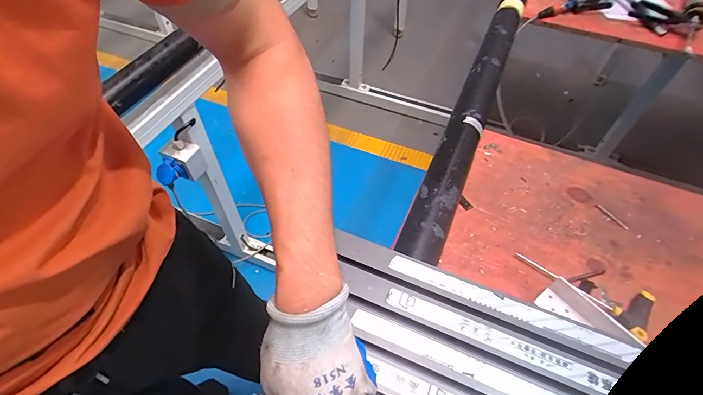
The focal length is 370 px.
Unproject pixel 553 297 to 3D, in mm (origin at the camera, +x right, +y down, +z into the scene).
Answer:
(285, 141, 528)

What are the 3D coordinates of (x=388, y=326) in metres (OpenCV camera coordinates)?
(0.041, 0.145, 0.420)

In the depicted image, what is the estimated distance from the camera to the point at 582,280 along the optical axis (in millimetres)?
551

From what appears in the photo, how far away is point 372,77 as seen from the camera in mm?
2052

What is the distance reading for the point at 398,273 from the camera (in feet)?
1.509

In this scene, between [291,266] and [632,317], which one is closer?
[291,266]

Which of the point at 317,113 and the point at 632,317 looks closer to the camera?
the point at 317,113

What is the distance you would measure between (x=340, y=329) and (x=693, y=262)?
22.53 inches

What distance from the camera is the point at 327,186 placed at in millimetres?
334

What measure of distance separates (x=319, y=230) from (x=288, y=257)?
3.6 cm

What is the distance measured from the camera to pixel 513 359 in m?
0.405

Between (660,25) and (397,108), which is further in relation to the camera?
(397,108)

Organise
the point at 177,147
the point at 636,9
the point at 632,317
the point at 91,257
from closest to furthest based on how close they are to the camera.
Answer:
the point at 91,257
the point at 632,317
the point at 177,147
the point at 636,9

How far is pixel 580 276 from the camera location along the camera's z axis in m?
0.556

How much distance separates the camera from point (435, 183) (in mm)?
574

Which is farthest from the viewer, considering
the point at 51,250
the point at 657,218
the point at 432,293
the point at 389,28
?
the point at 389,28

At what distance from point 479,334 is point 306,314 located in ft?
0.719

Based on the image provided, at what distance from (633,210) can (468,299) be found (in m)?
0.406

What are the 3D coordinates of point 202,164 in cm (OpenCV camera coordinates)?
(-38.0, -8.4, 95.5)

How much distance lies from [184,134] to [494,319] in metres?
0.789

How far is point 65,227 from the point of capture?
0.277 m

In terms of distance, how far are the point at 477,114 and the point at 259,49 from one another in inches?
18.33

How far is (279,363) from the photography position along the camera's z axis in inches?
12.17
